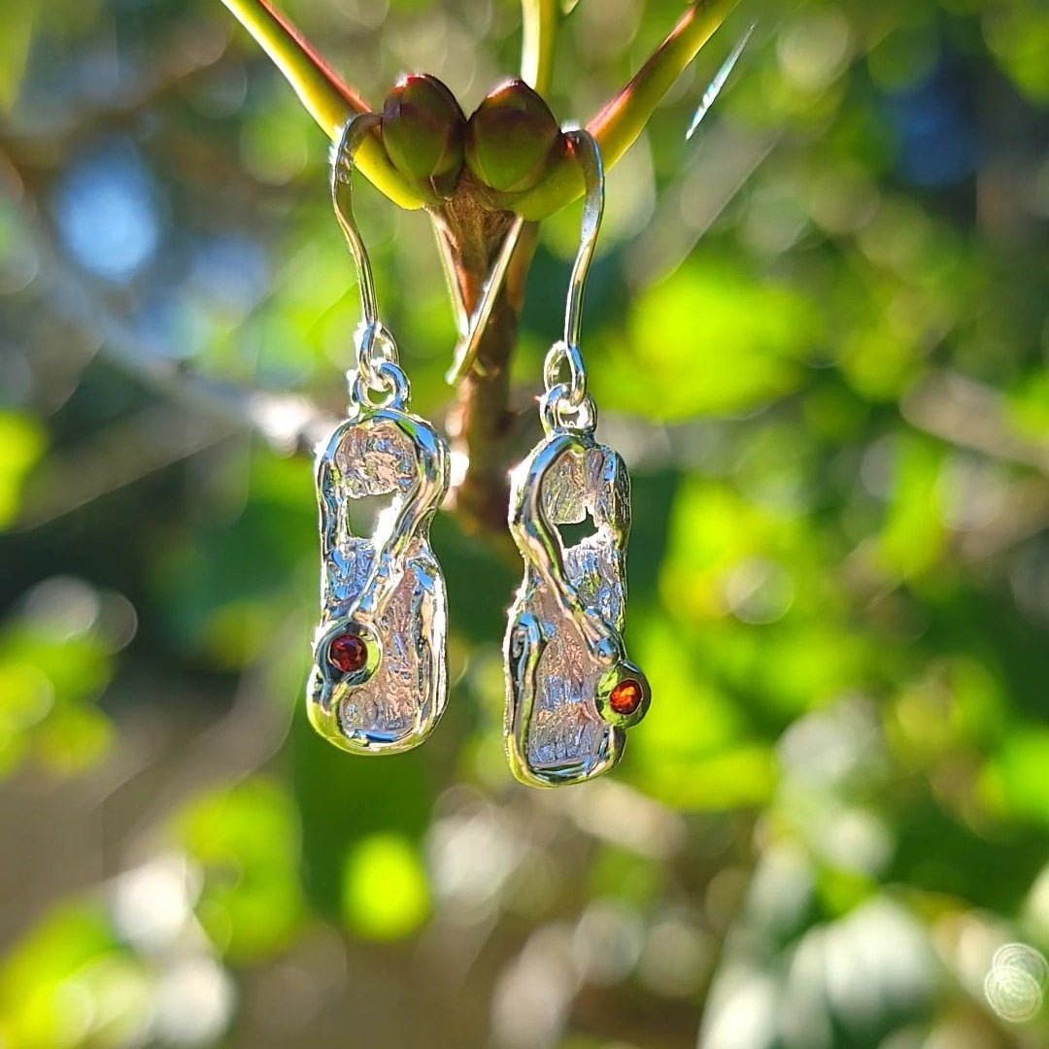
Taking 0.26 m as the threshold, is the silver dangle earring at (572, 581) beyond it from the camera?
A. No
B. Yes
A
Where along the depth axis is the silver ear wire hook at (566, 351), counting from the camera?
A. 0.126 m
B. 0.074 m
A
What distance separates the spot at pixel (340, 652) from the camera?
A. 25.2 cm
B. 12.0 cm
B
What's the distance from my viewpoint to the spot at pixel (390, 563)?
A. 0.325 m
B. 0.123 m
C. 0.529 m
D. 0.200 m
B
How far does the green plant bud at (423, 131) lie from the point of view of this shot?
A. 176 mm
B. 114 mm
B
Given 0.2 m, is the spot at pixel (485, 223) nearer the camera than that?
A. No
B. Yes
B
